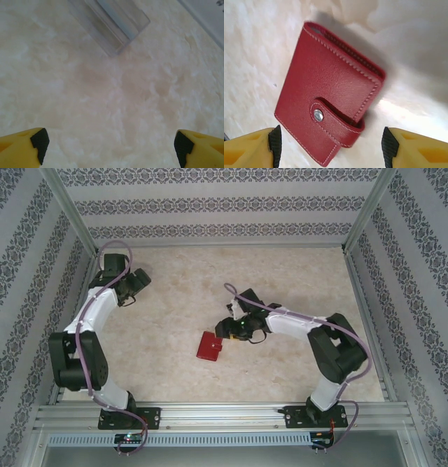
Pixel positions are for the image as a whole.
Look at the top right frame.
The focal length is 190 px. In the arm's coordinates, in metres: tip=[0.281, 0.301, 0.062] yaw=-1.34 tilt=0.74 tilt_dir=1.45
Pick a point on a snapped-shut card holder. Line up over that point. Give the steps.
Snapped-shut card holder: at (328, 107)
Spot straight below the gripper: (380, 103)
Gap right in the picture ≈ -0.031 m
Gap up in the picture ≈ -0.006 m
Picture right, in the arm's axes = (cos(yaw), sin(yaw)) = (cos(-1.34), sin(-1.34)) = (0.229, -0.973)
Picture up, in the arm's axes = (-sin(yaw), cos(yaw)) = (0.973, 0.229)
Move = gap right × picture right + gap up × picture up = -0.031 × (0.229, -0.973) + (-0.006) × (0.973, 0.229) = (-0.013, 0.029) m
Target = tip + move = (0.281, 0.301) + (-0.013, 0.029) = (0.268, 0.330) m
Length of the move = √((-0.013)² + 0.029²) = 0.032 m
Lined up before the move (within 0.02 m)? 0.032 ≥ 0.02, so no
